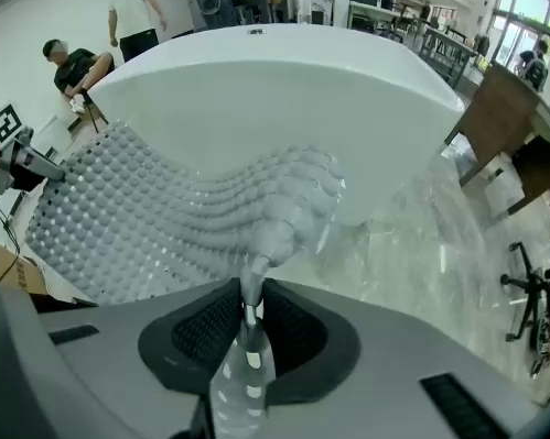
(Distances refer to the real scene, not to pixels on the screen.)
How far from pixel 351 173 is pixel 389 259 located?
18.32 inches

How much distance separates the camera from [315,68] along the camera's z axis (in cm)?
22.9

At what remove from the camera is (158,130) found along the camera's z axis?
53.1 centimetres

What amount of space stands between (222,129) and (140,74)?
0.33 m

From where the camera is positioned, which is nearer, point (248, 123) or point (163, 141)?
point (248, 123)

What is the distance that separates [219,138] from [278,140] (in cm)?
20.8

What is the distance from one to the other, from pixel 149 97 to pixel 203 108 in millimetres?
232

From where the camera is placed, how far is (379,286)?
62.0 centimetres

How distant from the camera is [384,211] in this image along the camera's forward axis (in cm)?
73.1

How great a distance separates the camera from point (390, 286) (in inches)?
24.31

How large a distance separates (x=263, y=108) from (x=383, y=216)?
0.71 meters

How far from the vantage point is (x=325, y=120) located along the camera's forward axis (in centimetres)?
32.5

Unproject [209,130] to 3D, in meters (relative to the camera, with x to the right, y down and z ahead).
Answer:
(-0.208, -0.289, 0.462)

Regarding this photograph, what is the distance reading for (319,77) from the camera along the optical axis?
0.24 metres

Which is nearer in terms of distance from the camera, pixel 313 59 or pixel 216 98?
pixel 313 59

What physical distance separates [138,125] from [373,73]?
34.87 inches

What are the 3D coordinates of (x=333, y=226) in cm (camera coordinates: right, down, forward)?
(25.3, 3.1, 71.3)

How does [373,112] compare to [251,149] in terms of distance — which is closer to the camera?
[373,112]

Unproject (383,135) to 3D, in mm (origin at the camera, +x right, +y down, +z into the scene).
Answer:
(241, -173, 306)

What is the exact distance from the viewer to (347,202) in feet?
1.88

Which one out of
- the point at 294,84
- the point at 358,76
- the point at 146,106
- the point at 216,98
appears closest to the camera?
the point at 358,76

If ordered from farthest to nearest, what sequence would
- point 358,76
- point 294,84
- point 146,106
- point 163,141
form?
point 163,141, point 146,106, point 294,84, point 358,76

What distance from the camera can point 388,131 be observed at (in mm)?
291
